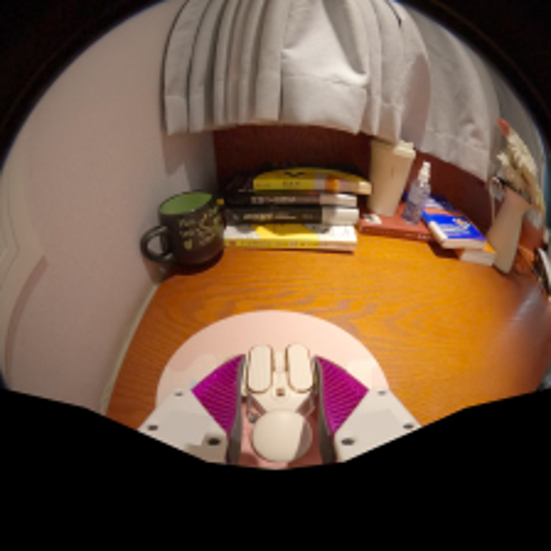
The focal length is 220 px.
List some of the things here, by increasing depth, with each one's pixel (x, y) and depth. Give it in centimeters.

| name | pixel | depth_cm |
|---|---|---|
| pink round mat | [222, 340] | 22.3 |
| black mug | [190, 227] | 25.3 |
| white paper cup | [392, 163] | 30.3 |
| clear spray bottle | [419, 193] | 31.7 |
| book | [242, 234] | 34.0 |
| book | [303, 178] | 34.1 |
| book | [234, 215] | 34.7 |
| book | [239, 193] | 35.0 |
| book | [375, 225] | 36.2 |

